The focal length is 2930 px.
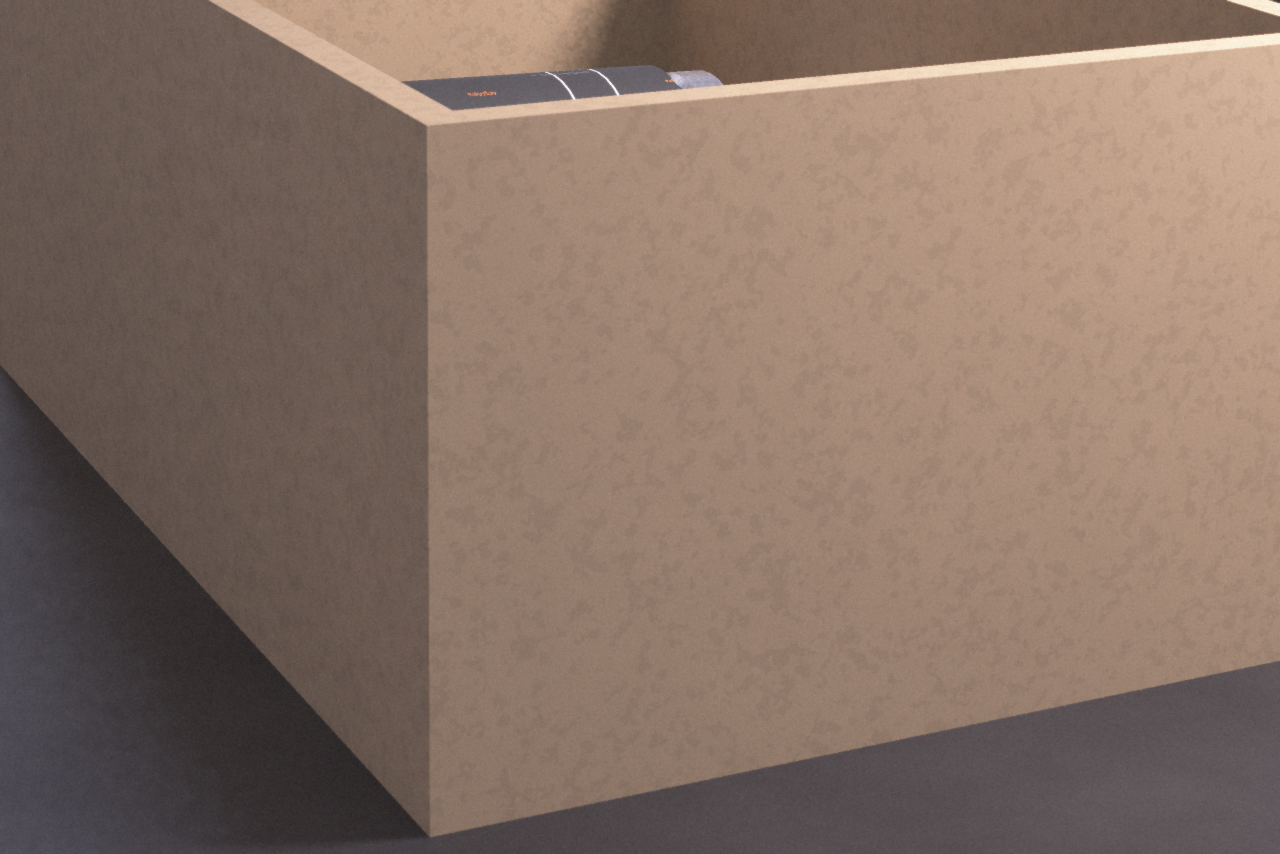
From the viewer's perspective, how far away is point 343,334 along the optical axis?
692 mm

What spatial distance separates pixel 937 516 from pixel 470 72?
373 millimetres

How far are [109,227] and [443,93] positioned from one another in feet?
0.35

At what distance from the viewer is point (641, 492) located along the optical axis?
681 mm

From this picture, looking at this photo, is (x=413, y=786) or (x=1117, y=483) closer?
(x=413, y=786)

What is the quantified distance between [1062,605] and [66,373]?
344 millimetres

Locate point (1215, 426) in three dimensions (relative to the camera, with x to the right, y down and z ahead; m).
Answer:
(0.148, 0.000, 0.754)

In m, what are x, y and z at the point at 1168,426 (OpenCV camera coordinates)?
(0.135, 0.000, 0.747)

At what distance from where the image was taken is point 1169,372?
2.433 ft

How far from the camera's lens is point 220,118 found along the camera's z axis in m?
0.75

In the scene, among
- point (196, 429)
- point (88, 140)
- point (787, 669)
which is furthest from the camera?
point (88, 140)

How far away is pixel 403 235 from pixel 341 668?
0.13m

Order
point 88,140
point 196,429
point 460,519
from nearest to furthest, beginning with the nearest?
point 460,519
point 196,429
point 88,140

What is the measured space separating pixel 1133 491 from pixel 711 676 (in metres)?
0.12

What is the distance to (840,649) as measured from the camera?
722mm

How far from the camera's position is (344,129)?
673mm

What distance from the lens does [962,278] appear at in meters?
0.70

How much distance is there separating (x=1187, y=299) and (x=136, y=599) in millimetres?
298

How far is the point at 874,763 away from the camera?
0.73 meters

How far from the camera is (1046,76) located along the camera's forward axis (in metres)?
0.70

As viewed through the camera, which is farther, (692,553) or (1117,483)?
(1117,483)

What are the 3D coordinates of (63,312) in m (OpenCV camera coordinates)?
(-0.181, -0.036, 0.919)

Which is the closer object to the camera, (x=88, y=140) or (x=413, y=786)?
(x=413, y=786)
